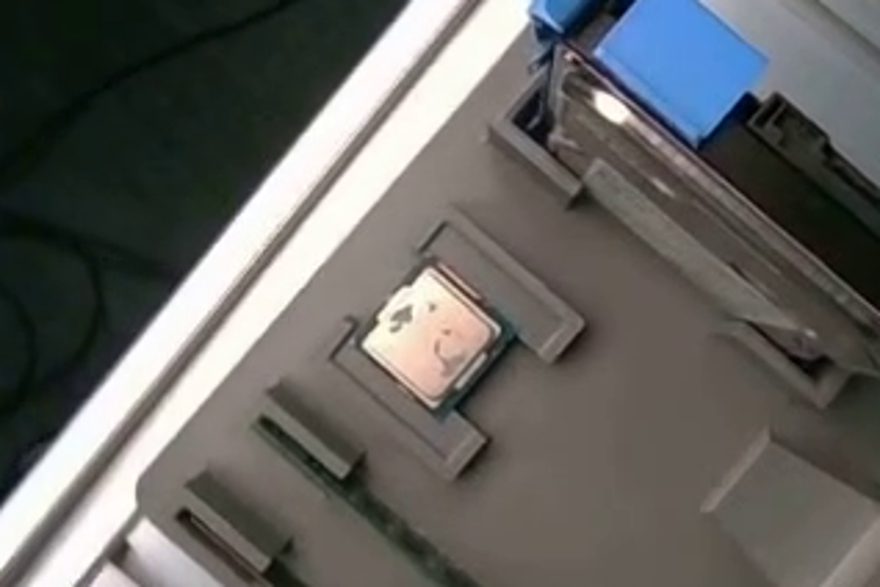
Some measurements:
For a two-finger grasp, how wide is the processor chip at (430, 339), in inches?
1.4 inches

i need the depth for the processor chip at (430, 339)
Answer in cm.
Roughly 33.4 centimetres from the viewpoint.

